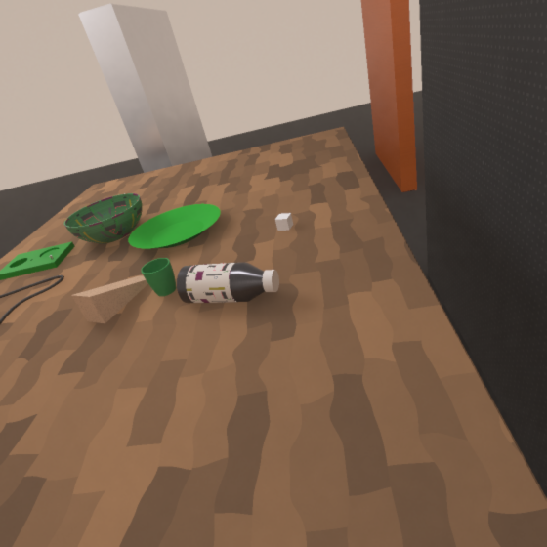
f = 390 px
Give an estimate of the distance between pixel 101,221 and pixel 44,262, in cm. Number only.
15.6
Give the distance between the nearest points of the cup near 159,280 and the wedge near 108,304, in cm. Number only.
3.2
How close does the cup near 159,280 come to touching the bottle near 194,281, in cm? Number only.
3.9
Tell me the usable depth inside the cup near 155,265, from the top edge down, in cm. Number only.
4.1
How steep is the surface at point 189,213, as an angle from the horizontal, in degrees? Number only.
26
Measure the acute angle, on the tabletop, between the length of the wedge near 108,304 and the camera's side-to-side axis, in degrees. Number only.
66
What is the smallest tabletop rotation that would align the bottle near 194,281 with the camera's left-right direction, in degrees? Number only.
16
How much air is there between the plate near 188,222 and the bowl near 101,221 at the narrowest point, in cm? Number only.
1.8
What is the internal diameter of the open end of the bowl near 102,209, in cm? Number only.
16.5
